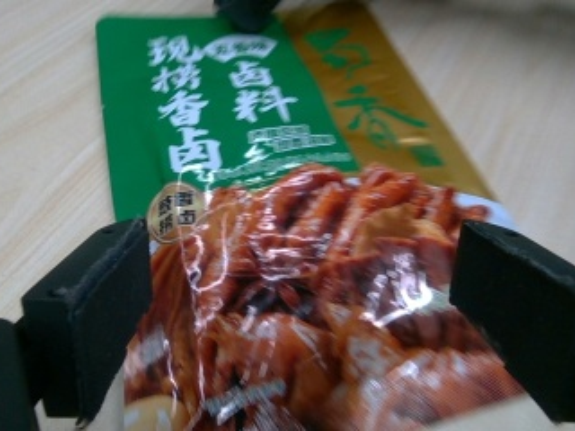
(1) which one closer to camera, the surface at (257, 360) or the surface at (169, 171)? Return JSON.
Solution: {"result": "surface at (257, 360)"}
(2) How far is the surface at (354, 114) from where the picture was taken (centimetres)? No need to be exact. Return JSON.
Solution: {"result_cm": 19}
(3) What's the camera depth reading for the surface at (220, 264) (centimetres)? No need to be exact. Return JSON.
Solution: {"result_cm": 14}
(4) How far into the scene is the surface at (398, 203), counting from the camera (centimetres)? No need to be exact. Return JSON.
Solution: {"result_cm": 16}
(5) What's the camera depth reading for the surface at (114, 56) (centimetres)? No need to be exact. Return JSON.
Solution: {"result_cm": 20}
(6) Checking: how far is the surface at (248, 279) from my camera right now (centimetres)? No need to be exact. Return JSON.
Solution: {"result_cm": 14}
